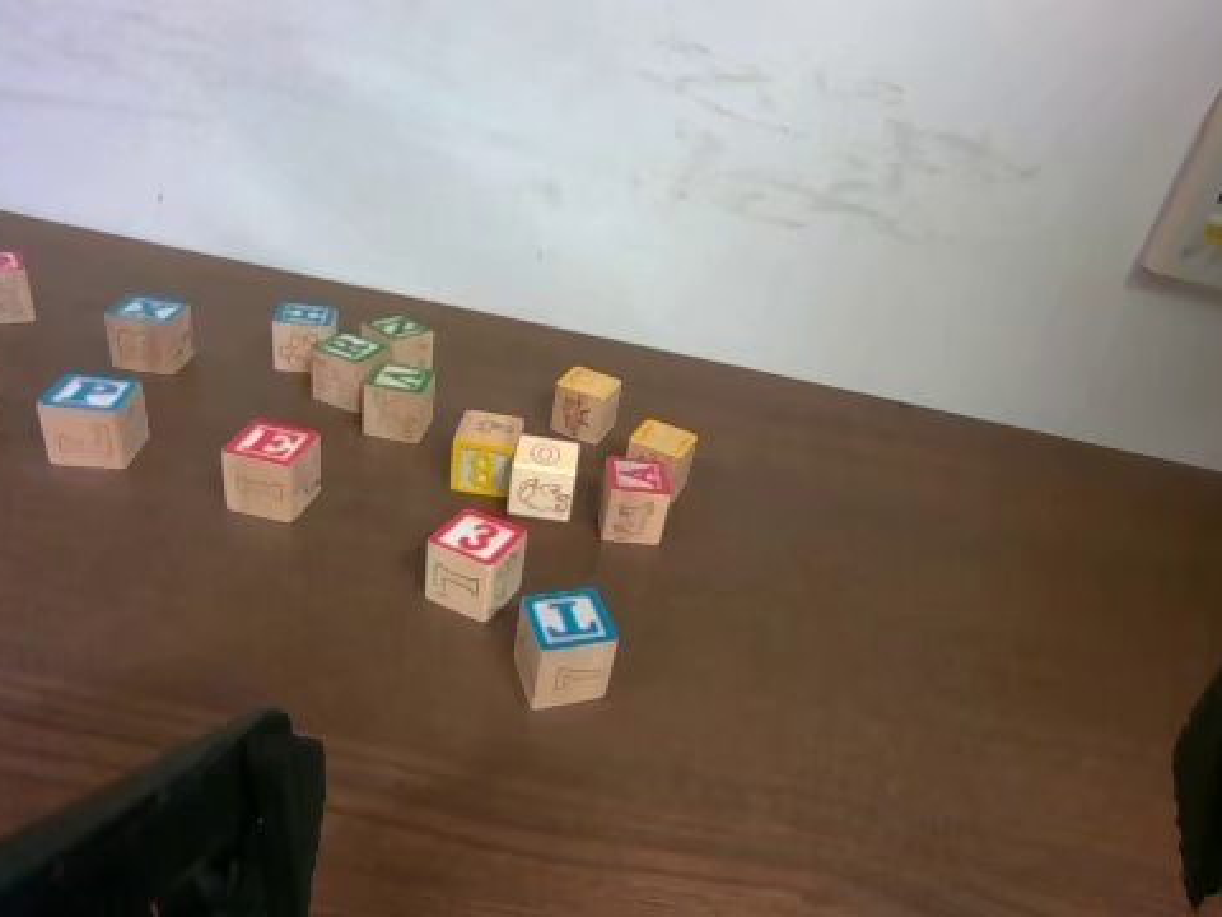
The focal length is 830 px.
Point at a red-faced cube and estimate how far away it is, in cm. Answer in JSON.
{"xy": [271, 457], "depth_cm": 35.2}
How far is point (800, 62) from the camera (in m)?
0.525
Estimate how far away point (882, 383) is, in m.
0.636
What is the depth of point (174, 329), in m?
0.438
